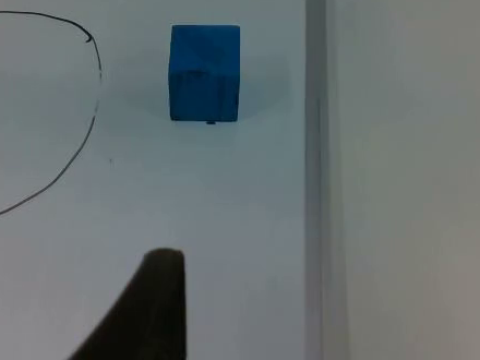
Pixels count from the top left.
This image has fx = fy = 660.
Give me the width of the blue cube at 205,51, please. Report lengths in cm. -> 4.8 centimeters.
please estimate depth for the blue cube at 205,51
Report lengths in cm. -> 45.7 centimeters.
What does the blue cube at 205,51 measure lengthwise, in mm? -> 68 millimeters.
